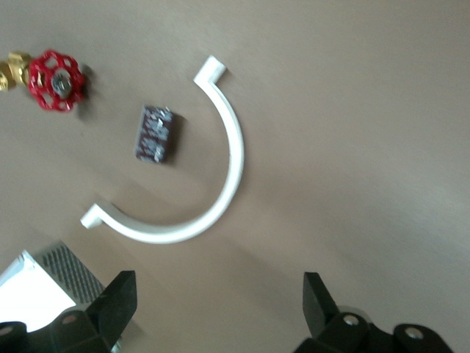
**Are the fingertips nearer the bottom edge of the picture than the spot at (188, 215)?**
yes

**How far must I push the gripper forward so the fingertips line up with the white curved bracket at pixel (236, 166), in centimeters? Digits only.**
8.3

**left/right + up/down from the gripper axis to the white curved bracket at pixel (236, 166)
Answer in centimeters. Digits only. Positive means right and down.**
[0.9, -6.6]

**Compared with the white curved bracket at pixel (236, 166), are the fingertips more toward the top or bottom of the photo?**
bottom

